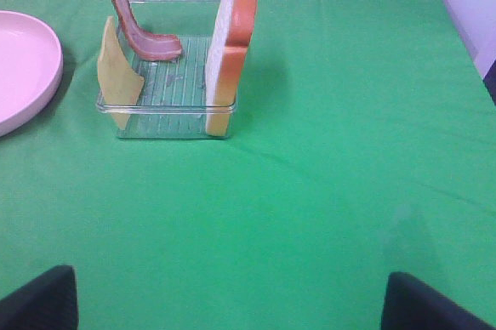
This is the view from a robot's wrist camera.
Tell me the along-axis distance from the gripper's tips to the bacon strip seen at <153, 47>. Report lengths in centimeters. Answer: 43.3 centimeters.
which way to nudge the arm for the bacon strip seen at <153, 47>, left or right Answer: Left.
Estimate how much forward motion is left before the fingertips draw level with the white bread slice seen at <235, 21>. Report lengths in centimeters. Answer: 26.6 centimeters.
